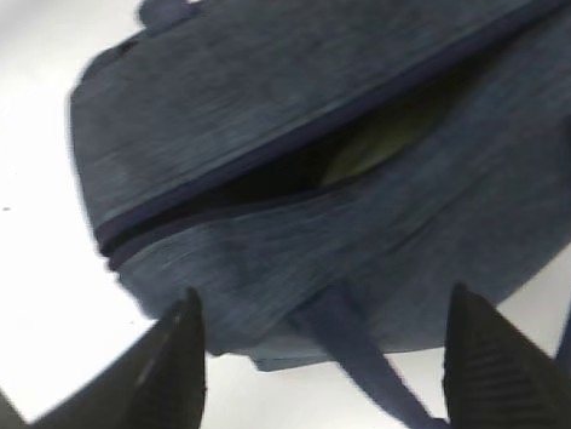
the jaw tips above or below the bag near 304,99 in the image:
below
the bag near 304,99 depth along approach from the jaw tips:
9.3 cm
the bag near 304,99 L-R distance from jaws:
left 0.4 cm
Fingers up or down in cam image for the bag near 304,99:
up
